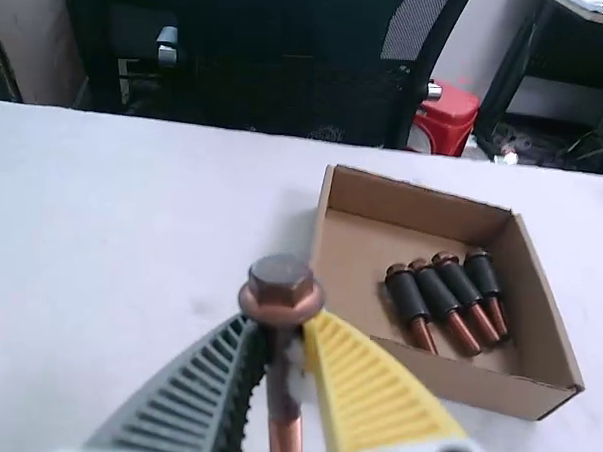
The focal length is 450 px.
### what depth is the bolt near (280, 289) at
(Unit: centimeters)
10.8 cm.

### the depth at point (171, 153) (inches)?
15.7 in.

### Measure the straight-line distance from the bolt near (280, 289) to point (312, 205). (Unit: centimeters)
28.0 cm.

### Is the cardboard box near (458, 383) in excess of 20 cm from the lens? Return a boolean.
True

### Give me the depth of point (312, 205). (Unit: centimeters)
38.6 cm.

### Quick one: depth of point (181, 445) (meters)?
0.079 m.

